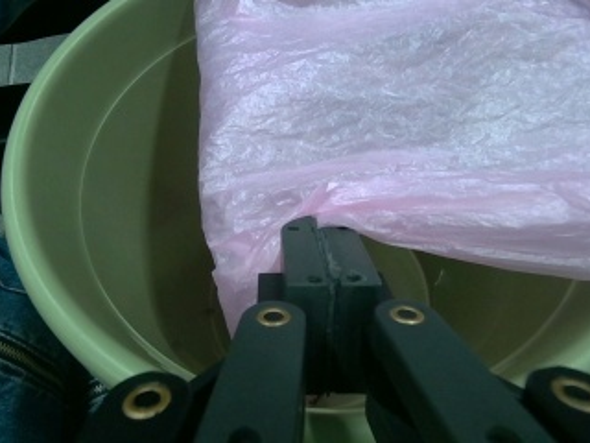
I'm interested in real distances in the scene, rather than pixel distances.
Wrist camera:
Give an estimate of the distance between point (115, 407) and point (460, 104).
Approx. 12.9 cm
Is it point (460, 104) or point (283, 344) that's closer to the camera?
Point (283, 344)
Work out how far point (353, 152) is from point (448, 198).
Approx. 3.6 cm
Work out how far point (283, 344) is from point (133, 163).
Approx. 15.9 cm
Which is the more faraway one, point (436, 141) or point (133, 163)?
Point (133, 163)
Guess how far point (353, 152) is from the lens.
Approx. 12.7 cm
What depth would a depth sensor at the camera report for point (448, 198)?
Approx. 10.2 cm
